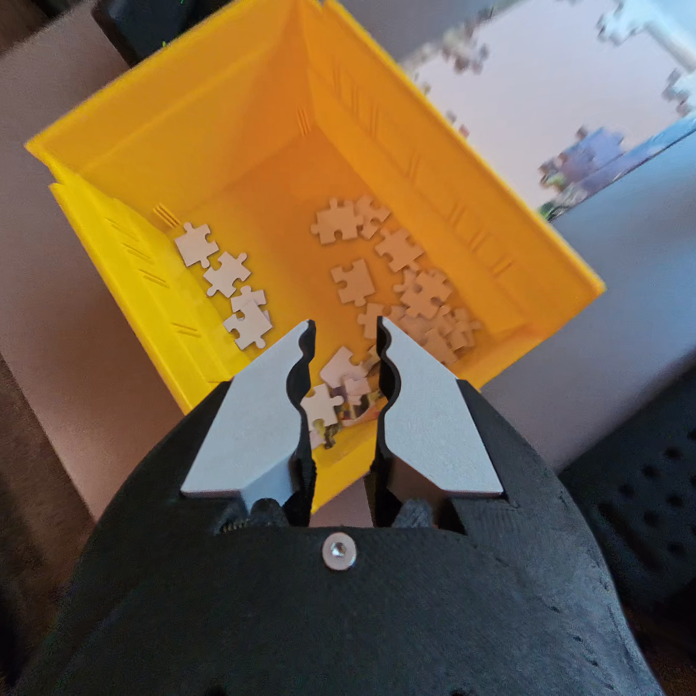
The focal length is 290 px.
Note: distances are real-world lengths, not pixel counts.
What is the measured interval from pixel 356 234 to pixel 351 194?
42mm

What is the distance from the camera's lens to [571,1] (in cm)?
28.7

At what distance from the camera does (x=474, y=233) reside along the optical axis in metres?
0.196

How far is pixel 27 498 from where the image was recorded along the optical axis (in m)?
0.984

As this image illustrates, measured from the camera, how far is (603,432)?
9.17 inches

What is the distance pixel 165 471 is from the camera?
68 millimetres

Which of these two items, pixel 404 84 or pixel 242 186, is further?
pixel 242 186

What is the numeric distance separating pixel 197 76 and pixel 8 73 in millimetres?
314

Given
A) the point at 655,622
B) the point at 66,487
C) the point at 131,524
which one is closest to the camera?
the point at 131,524

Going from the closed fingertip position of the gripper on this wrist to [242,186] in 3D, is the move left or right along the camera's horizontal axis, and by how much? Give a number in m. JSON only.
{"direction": "left", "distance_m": 0.101}

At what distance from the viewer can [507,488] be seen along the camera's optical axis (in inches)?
2.50

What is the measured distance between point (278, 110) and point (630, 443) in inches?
15.27

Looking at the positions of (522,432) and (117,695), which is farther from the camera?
(522,432)

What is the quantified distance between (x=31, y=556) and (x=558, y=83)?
169.2 cm

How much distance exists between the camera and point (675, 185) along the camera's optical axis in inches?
10.06

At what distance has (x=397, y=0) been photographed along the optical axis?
0.989 ft

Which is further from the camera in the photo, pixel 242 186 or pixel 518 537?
pixel 242 186

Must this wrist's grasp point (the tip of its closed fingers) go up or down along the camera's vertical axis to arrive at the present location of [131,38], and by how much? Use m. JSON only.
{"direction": "up", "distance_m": 0.271}

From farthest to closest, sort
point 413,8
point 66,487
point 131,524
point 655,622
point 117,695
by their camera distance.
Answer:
point 66,487
point 413,8
point 655,622
point 131,524
point 117,695

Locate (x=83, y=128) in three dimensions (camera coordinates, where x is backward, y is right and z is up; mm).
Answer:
(-191, -173, 143)

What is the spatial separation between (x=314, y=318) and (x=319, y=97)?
19.1cm

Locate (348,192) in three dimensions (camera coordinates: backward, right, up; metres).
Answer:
(-0.273, 0.000, 0.146)

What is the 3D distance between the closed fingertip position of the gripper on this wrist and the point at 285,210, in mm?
177

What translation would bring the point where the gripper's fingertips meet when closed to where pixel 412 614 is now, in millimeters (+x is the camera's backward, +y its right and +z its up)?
(110, 10, -54)

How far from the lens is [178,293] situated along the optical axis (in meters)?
0.224

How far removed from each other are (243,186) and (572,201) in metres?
0.302

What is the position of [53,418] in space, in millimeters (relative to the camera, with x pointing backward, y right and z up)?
(-265, -267, -64)
